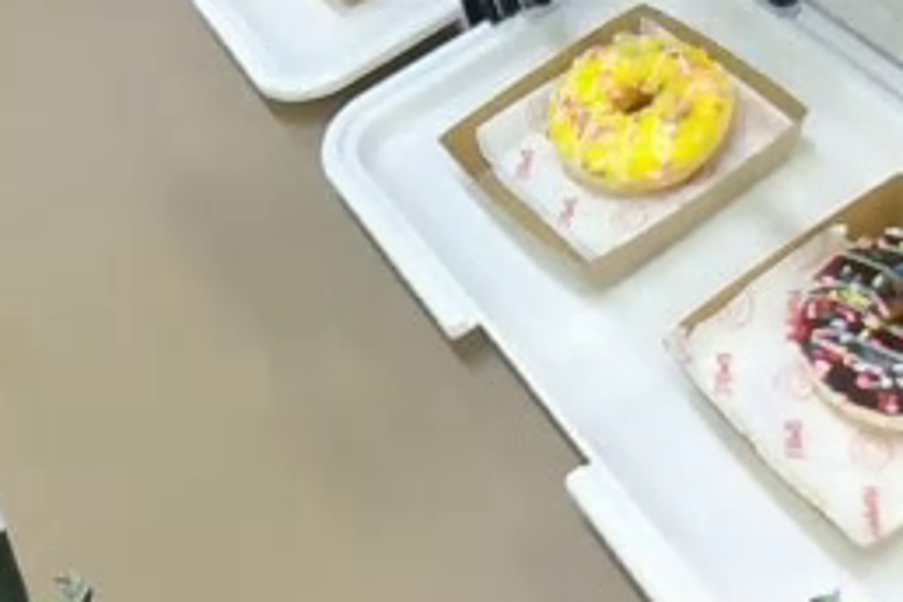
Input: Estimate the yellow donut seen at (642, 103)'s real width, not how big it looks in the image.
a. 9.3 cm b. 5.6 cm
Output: a
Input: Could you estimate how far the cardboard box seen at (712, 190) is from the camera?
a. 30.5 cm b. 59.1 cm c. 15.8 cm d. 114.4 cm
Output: b
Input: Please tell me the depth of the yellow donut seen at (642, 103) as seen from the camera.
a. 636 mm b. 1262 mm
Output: a
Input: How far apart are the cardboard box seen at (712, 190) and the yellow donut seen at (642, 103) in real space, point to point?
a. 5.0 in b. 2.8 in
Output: b
